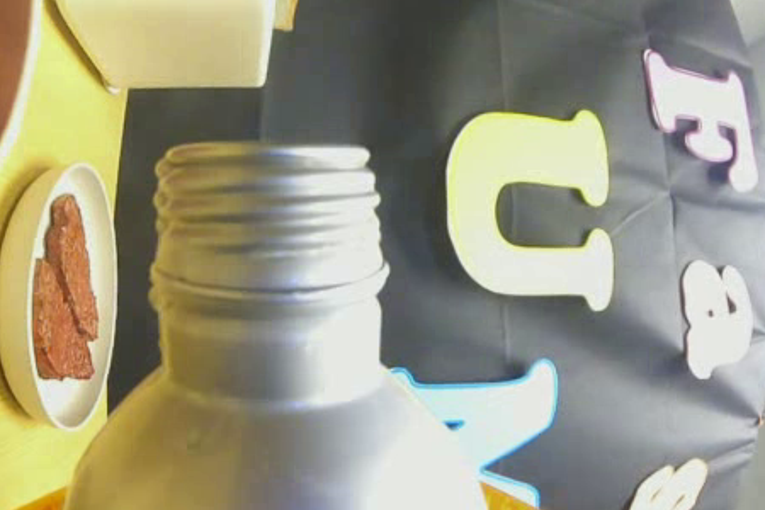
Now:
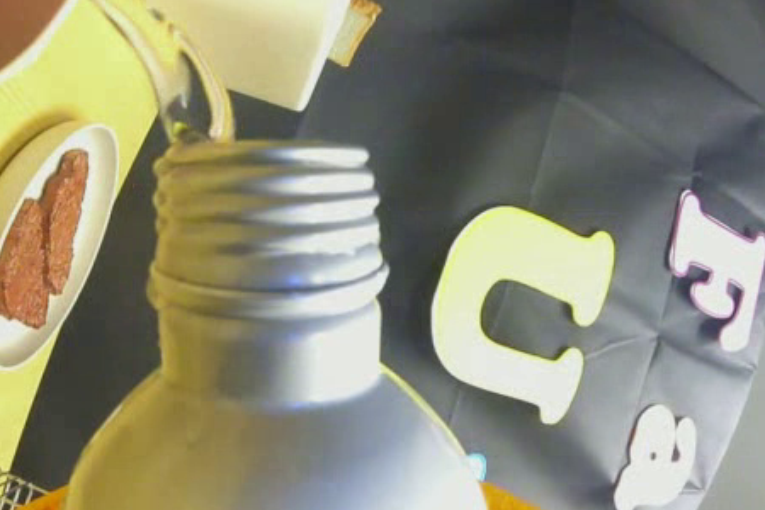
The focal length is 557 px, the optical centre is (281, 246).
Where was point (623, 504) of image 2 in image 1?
[699, 369]
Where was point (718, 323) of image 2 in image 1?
[723, 167]
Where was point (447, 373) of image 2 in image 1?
[484, 289]
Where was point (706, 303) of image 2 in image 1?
[704, 150]
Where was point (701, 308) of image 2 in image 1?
[701, 156]
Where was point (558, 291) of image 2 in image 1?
[562, 179]
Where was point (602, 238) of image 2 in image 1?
[585, 117]
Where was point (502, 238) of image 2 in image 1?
[491, 145]
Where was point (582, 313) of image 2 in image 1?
[592, 194]
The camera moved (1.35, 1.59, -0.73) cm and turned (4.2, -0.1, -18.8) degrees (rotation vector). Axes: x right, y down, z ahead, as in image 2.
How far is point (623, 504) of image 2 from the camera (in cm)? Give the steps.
Same point in image 1: (699, 369)
Lens distortion: too large to triangulate
Depth ~ 80.7 cm
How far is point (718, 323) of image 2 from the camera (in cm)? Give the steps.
Same point in image 1: (723, 167)
Lens distortion: too large to triangulate
Depth ~ 88.4 cm
